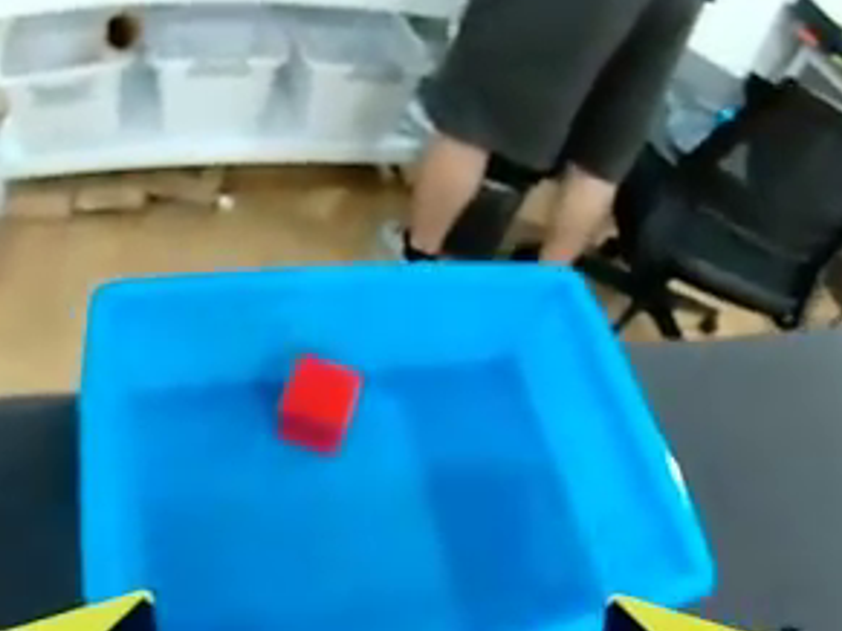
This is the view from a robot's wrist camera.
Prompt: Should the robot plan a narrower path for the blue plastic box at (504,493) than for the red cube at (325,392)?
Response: No.

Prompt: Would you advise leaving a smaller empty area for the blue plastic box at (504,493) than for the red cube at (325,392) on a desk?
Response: No.

